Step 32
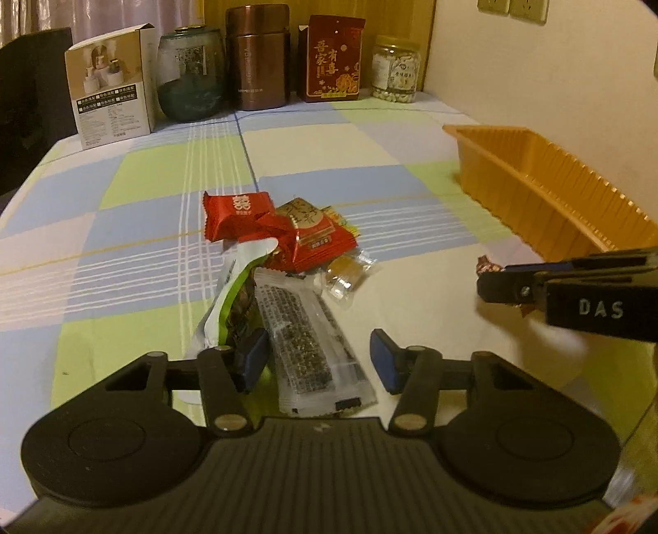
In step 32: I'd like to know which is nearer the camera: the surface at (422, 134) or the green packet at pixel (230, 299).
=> The green packet at pixel (230, 299)
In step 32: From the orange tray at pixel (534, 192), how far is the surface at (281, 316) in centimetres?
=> About 22.0cm
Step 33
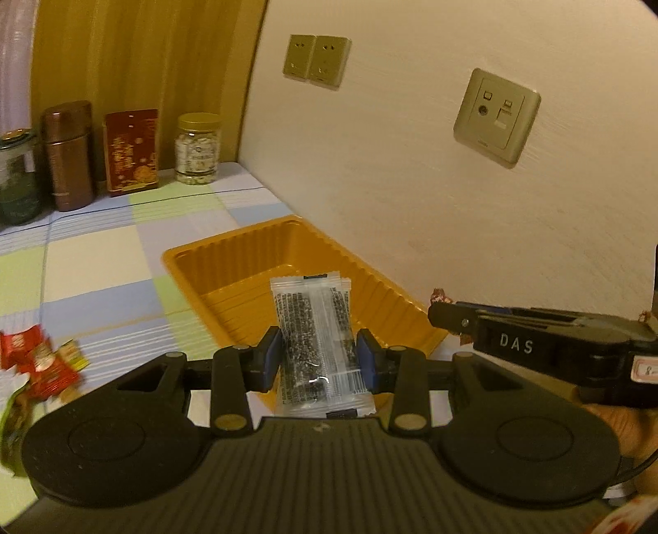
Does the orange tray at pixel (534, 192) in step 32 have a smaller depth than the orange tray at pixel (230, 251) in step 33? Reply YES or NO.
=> YES
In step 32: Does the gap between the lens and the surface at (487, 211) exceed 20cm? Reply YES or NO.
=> YES
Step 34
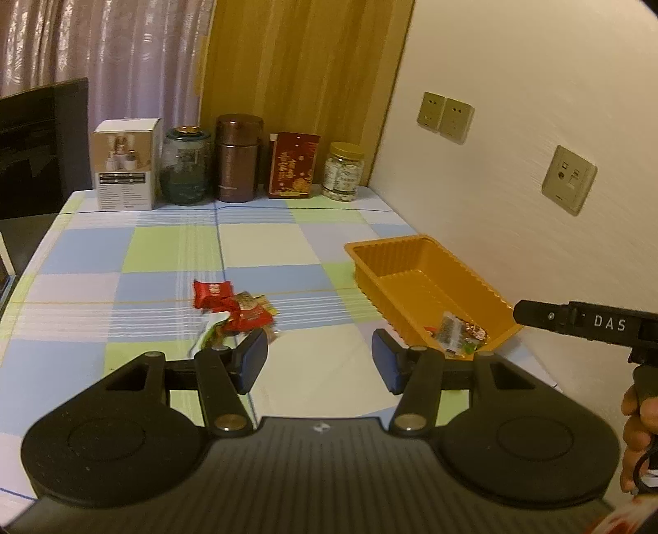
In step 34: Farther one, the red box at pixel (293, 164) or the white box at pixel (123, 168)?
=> The red box
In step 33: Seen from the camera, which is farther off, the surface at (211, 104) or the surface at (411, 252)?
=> The surface at (211, 104)
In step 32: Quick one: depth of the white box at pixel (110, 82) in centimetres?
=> About 32.8cm
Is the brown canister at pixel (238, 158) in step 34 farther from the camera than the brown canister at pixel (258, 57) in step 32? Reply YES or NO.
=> YES
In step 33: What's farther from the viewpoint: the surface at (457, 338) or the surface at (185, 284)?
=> The surface at (457, 338)
